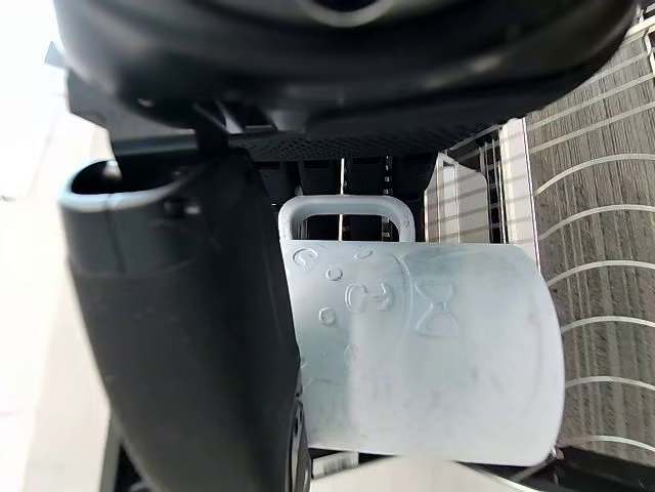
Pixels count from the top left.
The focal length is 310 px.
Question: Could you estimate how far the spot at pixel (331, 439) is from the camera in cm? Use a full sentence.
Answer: From the lens, the spot at pixel (331, 439) is about 8.1cm away.

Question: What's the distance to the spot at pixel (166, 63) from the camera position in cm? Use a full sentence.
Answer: The spot at pixel (166, 63) lies at roughly 4.2cm from the camera.

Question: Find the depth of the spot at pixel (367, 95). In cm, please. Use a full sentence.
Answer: The depth of the spot at pixel (367, 95) is 4.8cm.

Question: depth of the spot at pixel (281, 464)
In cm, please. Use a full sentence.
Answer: The spot at pixel (281, 464) sits 6.4cm from the camera.

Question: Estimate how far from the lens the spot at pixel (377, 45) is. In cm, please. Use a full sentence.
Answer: The spot at pixel (377, 45) sits 4.2cm from the camera.

